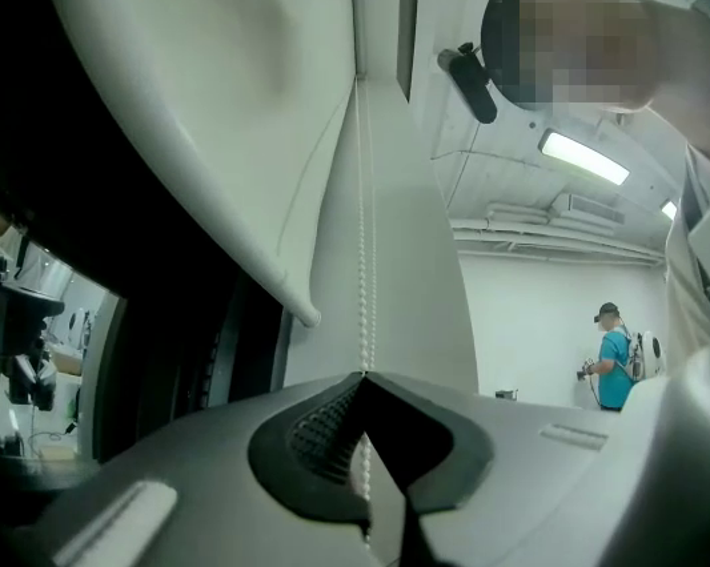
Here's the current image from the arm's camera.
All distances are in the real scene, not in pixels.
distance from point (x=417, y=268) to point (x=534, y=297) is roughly 104.3 inches
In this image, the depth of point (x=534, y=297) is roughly 75.3 inches.
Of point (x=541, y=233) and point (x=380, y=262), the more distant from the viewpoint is point (x=541, y=233).
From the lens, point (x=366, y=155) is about 15.7 inches away.
